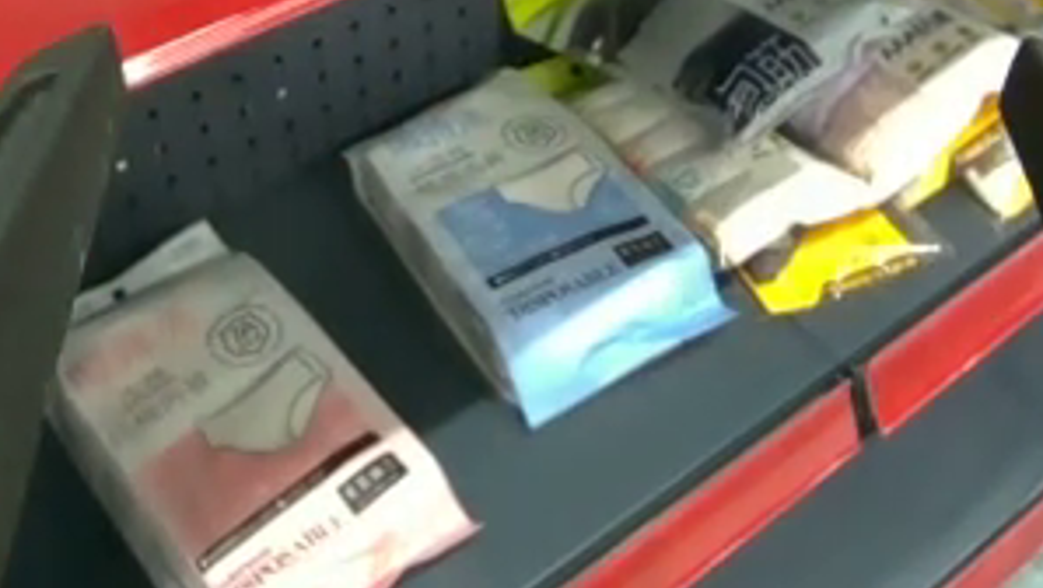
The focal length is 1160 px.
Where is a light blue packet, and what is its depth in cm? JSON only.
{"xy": [540, 229], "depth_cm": 57.9}
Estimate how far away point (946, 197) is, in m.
0.644
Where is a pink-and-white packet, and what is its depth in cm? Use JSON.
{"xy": [260, 456], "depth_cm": 50.4}
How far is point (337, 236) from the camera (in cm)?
63.0
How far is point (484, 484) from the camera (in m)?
0.531
